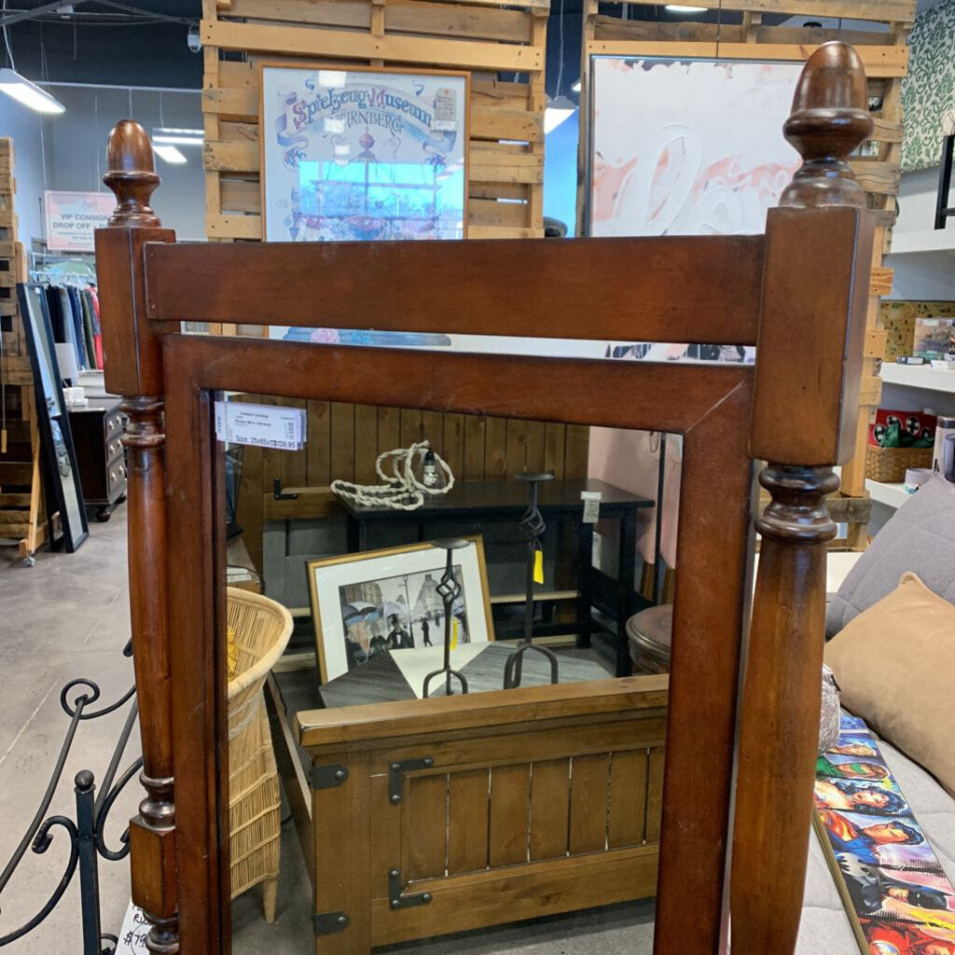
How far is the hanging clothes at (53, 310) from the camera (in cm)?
578.9
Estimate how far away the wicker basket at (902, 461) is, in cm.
373.8
